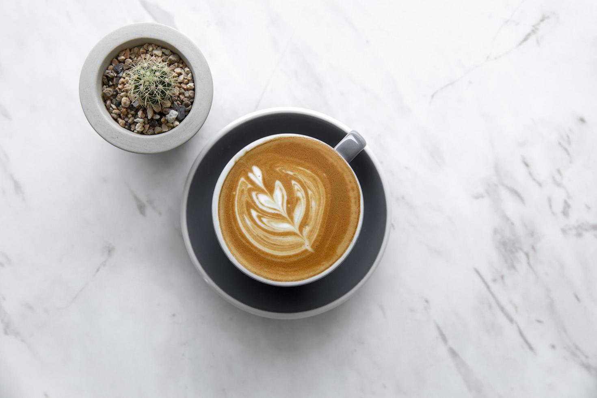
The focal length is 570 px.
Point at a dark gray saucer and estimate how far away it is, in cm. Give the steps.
Position in the image: (247, 285)
Endpoints: (219, 135), (342, 301)
Span in the image = √((342 - 219)² + (301 - 135)²) = 207 px
Real span ≈ 14.3 cm
Distance from the camera = focal length · real span / span in the image = 570 · 14.3 / 207 = 39.4 cm
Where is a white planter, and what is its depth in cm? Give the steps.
Position in the image: (131, 41)
Endpoints: (80, 79), (213, 96)
Span in the image = √((213 - 80)² + (96 - 79)²) = 134 px
Real span ≈ 8.6 cm
Distance from the camera = focal length · real span / span in the image = 570 · 8.6 / 134 = 36.6 cm
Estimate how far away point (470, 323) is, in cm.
42.9
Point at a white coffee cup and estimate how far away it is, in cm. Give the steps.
Position in the image: (342, 150)
Endpoints: (227, 255), (364, 140)
Span in the image = √((364 - 227)² + (255 - 140)²) = 179 px
Real span ≈ 11.7 cm
Distance from the camera = focal length · real span / span in the image = 570 · 11.7 / 179 = 37.3 cm
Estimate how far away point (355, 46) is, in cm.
42.9
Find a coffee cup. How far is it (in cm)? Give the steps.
Position in the image: (289, 207)
Endpoints: (236, 265), (357, 133)
Span in the image = √((357 - 236)² + (265 - 133)²) = 179 px
Real span ≈ 11.5 cm
Distance from the camera = focal length · real span / span in the image = 570 · 11.5 / 179 = 36.6 cm
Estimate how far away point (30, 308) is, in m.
0.416
